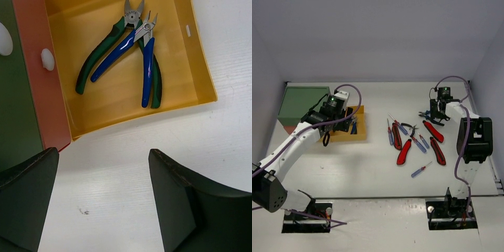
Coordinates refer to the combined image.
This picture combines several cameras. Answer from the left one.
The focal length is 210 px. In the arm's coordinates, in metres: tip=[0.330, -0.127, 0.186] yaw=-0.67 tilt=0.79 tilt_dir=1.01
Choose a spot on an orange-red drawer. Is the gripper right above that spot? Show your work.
Orange-red drawer: pixel (43, 95)
Where the gripper would land: (118, 129)
Offset right in the picture ≈ -0.063 m
Offset up in the picture ≈ 0.044 m
Picture right, in the arm's axes = (cos(yaw), sin(yaw)) = (cos(-0.67), sin(-0.67)) = (0.784, -0.621)
Picture up, in the arm's axes = (-sin(yaw), cos(yaw)) = (0.621, 0.784)
Move = offset right × picture right + offset up × picture up = -0.063 × (0.784, -0.621) + 0.044 × (0.621, 0.784) = (-0.022, 0.074) m
Target = tip + move = (0.330, -0.127) + (-0.022, 0.074) = (0.308, -0.053) m
Length of the move = √((-0.022)² + 0.074²) = 0.077 m
Lined up (within 0.02 m)? 0.077 ≥ 0.02, so no
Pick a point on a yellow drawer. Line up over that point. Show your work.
Yellow drawer: pixel (102, 113)
Where the gripper would land: (118, 129)
Offset right in the picture ≈ -0.025 m
Offset up in the picture ≈ 0.025 m
Picture right, in the arm's axes = (cos(yaw), sin(yaw)) = (cos(-0.67), sin(-0.67)) = (0.784, -0.621)
Picture up, in the arm's axes = (-sin(yaw), cos(yaw)) = (0.621, 0.784)
Move = offset right × picture right + offset up × picture up = -0.025 × (0.784, -0.621) + 0.025 × (0.621, 0.784) = (-0.004, 0.035) m
Target = tip + move = (0.330, -0.127) + (-0.004, 0.035) = (0.326, -0.092) m
Length of the move = √((-0.004)² + 0.035²) = 0.035 m
Lined up before moving (within 0.02 m)? 0.035 ≥ 0.02, so no
